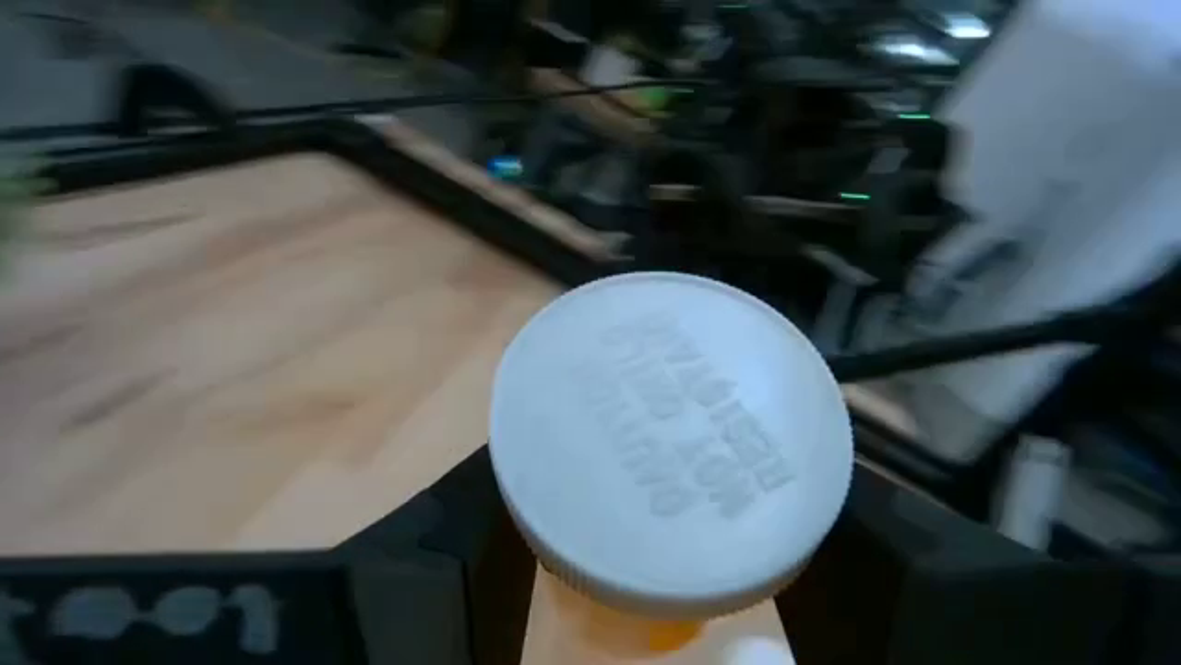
<question>What gripper opening do I need for the bottle at (x=668, y=440)? Report lengths in cm. Tell me briefly.</question>
<answer>To grasp the bottle at (x=668, y=440), the gripper must open about 4.4 cm.</answer>
